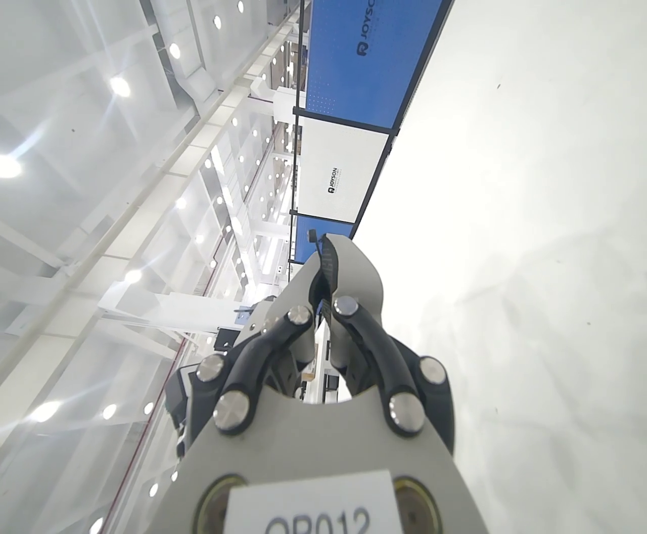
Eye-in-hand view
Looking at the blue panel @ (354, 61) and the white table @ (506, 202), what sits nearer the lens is the white table.
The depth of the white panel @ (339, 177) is two hundred sixty-six centimetres.
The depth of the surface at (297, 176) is two hundred seventy-two centimetres.
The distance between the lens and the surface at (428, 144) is twenty-nine centimetres.
